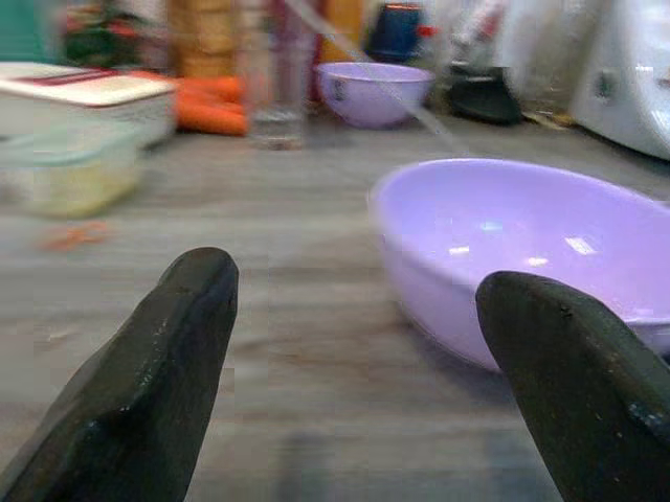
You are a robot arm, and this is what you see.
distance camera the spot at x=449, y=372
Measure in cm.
That's 18.5 cm.

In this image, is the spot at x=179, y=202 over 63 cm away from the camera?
no

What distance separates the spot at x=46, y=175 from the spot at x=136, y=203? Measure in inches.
Approximately 2.4 in.

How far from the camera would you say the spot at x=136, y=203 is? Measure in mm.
I'd estimate 314 mm.

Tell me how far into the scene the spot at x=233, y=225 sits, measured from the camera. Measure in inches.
Roughly 11.5 in from the viewpoint.

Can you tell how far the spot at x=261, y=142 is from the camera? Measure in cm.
I'd estimate 43.9 cm.

